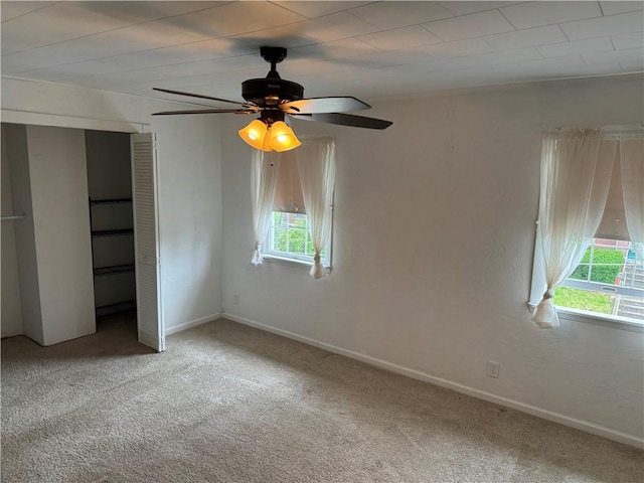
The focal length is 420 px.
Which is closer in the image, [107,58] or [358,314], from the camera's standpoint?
[107,58]

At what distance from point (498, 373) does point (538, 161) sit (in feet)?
5.41

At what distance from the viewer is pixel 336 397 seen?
11.1 ft

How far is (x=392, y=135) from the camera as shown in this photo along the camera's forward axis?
11.9 feet

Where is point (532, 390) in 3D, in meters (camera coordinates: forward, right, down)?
(3.21, 1.59, 1.13)

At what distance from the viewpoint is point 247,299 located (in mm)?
4906

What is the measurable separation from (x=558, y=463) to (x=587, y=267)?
4.34ft

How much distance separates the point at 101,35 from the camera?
2.10 m

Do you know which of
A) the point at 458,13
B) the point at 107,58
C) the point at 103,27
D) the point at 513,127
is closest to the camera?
the point at 458,13

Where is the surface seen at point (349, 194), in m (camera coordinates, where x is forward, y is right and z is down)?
(3.91, 0.26, -0.43)

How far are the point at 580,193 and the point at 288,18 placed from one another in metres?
2.26

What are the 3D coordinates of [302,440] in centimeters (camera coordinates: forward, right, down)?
(281, -13, 132)

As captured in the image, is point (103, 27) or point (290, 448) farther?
point (290, 448)

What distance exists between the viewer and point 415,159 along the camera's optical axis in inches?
139

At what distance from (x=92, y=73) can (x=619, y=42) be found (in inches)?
129

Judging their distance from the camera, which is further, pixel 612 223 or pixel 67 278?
pixel 67 278

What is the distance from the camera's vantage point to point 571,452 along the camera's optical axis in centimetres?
279

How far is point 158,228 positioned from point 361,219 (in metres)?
1.91

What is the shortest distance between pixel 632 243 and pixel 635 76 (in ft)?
3.42

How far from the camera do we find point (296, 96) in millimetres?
2043

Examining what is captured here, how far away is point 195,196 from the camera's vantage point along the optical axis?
15.3ft

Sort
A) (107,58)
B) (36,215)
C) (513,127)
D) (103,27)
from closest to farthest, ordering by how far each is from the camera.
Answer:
(103,27) → (107,58) → (513,127) → (36,215)

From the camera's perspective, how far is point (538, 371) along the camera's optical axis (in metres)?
3.17
